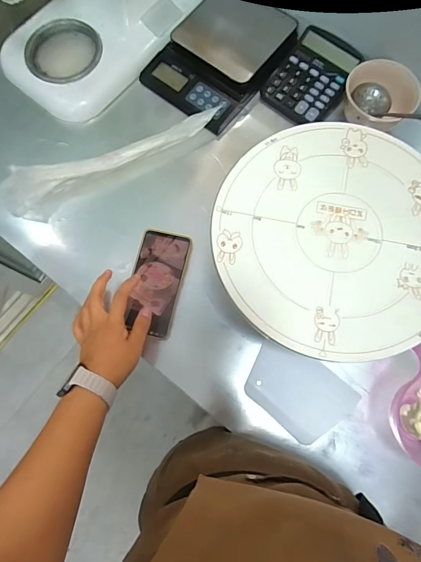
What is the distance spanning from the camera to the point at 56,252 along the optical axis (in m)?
0.582

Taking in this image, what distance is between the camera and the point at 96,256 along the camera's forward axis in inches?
23.51

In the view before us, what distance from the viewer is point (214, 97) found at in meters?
0.621

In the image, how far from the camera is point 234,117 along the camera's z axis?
2.038 feet

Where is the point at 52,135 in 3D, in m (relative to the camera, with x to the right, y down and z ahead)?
(-0.326, -0.298, 0.745)

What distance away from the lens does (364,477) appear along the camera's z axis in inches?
19.69

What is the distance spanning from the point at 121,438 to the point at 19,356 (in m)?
0.484

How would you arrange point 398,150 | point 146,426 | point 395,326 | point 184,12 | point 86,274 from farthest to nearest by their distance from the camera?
point 146,426 > point 184,12 > point 86,274 > point 398,150 > point 395,326

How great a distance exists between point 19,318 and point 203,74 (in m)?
1.122

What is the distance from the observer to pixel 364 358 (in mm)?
388

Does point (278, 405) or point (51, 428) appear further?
point (278, 405)

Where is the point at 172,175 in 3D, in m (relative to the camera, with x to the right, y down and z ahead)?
(-0.064, -0.176, 0.606)

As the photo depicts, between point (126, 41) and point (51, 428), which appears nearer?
point (51, 428)

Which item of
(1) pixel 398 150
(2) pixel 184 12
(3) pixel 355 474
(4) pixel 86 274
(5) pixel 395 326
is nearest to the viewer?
(5) pixel 395 326

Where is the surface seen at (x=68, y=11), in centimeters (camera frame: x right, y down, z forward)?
(-25.8, -48.9, 65.6)

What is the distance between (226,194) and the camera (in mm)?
436

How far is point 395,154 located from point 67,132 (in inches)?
24.87

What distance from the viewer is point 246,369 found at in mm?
526

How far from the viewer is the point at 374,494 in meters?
0.496

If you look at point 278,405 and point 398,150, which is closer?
point 398,150

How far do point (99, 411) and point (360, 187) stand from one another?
40.7 cm

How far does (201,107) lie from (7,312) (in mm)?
1127

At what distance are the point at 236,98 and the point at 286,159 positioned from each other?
243mm
